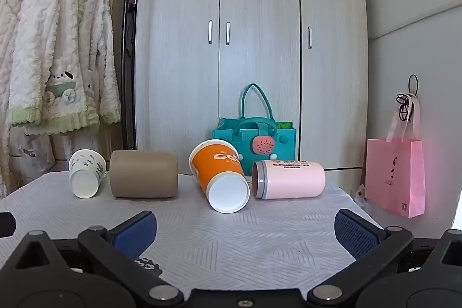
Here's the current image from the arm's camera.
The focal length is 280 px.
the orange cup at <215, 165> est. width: 65 millimeters
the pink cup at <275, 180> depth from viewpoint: 410 millimeters
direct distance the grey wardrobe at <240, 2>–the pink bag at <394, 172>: 902 millimeters
